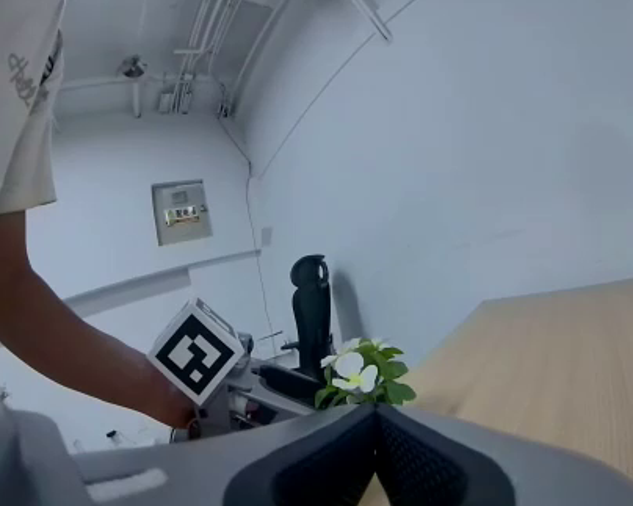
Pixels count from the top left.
**Question:** Out of the plant @ <364, 372> and point <290, 406>, which one is the farther away?
**Answer:** That's the plant @ <364, 372>.

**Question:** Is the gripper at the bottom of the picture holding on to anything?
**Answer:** It doesn't appear to be

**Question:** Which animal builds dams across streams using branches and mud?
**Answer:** The beaver

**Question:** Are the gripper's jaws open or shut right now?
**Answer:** Closed, or nearly so

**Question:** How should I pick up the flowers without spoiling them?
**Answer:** Grip them low down and gently, keeping clear of the petals and leaves.

